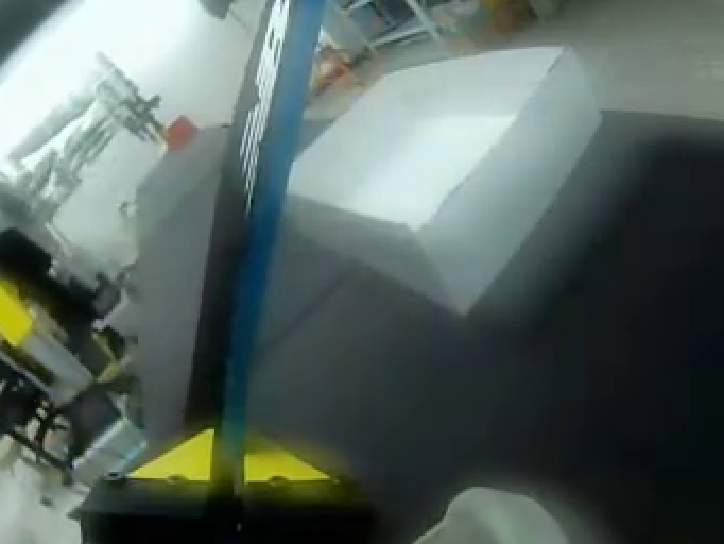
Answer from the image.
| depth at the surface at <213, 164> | 1.76 m |
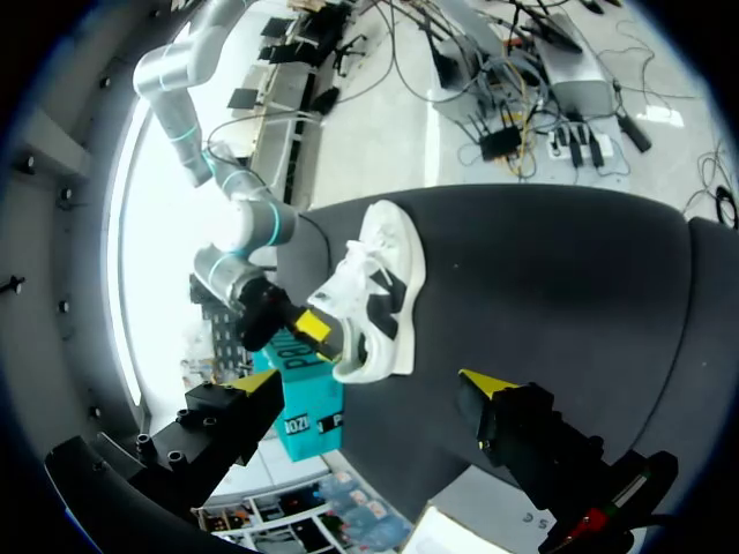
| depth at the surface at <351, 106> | 1.97 m |
